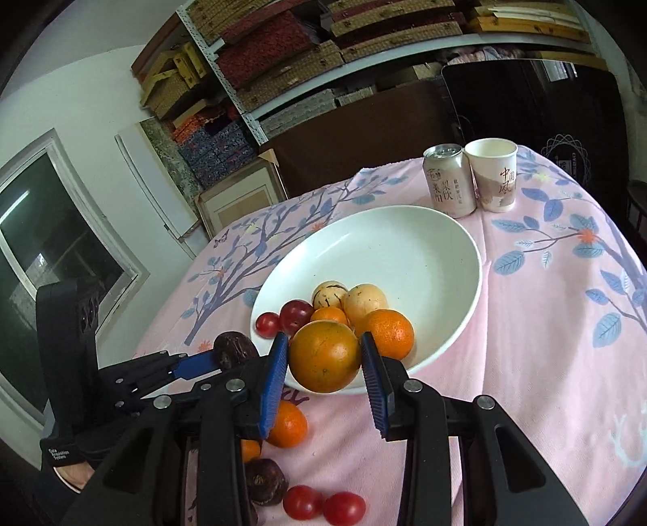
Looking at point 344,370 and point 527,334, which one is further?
point 527,334

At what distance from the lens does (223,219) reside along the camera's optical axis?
137.3 cm

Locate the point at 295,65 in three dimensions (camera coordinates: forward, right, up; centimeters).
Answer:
(78.0, -12.8, 90.1)

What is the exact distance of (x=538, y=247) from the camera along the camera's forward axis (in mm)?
192

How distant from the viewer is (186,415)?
6.3cm

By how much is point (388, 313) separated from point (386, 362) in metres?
0.09

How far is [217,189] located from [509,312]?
4.847 ft

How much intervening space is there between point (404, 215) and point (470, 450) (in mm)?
290

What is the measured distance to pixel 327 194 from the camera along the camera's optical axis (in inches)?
19.94

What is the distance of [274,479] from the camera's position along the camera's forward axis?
0.483 ft

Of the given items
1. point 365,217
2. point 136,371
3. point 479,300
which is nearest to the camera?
point 136,371

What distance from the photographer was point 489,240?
0.24 metres

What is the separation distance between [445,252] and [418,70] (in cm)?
99.4

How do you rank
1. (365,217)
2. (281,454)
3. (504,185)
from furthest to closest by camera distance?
(365,217)
(504,185)
(281,454)

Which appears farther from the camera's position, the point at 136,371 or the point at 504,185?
the point at 504,185

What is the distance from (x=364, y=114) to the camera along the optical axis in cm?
88.0

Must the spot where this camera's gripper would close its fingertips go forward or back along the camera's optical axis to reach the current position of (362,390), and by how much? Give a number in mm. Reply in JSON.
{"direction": "forward", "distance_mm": 30}

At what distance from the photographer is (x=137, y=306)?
107.5 centimetres

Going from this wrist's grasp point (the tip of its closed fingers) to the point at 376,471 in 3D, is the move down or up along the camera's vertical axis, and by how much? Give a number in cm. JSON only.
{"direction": "down", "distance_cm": 10.7}

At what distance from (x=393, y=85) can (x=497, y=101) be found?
47.3 centimetres

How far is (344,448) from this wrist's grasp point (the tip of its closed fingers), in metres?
0.11

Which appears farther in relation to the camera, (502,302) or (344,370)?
(502,302)

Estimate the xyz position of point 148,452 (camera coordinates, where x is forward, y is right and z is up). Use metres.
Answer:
(0.041, -0.047, -0.047)

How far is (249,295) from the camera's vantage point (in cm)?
38.0

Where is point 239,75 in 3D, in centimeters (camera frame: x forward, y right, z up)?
(79.7, -38.5, 89.5)

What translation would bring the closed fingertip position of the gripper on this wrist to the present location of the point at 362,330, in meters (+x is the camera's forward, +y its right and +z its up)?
(0.054, 0.027, -0.005)

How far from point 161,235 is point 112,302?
500 millimetres
